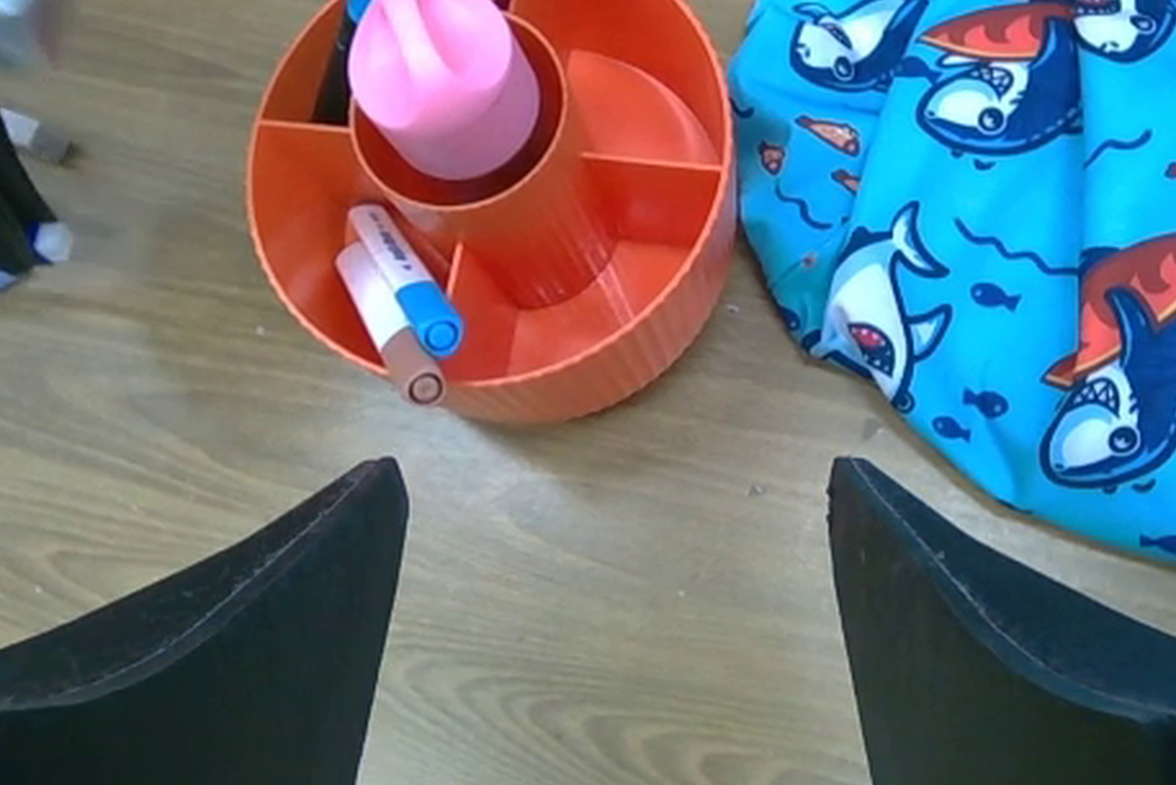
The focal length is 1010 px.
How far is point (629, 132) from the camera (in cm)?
37.2
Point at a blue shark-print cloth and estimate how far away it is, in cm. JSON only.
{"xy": [1110, 63], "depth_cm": 33.0}
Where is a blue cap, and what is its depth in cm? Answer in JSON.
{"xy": [436, 320], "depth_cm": 27.3}
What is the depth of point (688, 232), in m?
0.34
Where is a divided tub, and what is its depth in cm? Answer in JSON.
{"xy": [595, 371], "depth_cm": 29.9}
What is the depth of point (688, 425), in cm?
37.0
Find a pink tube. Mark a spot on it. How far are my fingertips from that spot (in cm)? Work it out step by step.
Where the fingertips would meet: pixel (611, 484), depth ~ 14.9 cm
Pink tube: pixel (441, 75), depth ~ 23.7 cm
Forward = object depth - fingertip depth = 23.7 - 14.9 = 8.8 cm
Right of the fingertips ~ -4.4 cm
Down from the fingertips ~ -8.4 cm
Distance = sqrt(forward**2 + right**2 + down**2) = sqrt(8.8**2 + (-4.4)**2 + (-8.4)**2) = 12.9 cm
